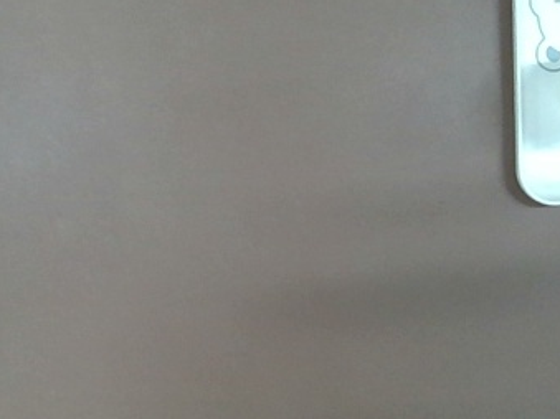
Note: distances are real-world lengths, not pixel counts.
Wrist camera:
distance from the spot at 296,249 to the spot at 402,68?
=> around 18.4 centimeters
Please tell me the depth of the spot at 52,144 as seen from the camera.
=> around 55.1 centimeters
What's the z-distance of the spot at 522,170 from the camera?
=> around 59.6 centimeters
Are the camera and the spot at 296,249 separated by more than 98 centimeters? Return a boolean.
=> false
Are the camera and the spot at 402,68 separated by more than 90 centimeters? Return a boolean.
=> false
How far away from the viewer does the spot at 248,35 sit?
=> around 56.5 centimeters
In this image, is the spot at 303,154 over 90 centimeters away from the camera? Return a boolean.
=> false
